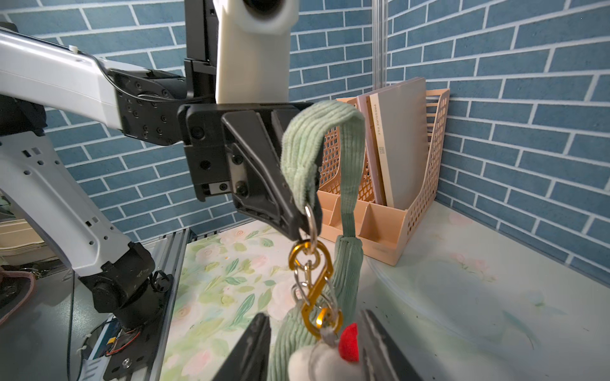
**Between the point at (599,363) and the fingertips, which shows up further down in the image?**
the point at (599,363)

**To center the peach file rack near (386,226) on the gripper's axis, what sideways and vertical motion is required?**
right by 170 mm; down by 178 mm

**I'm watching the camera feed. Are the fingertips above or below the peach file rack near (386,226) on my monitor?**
below

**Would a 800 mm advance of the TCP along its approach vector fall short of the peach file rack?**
no

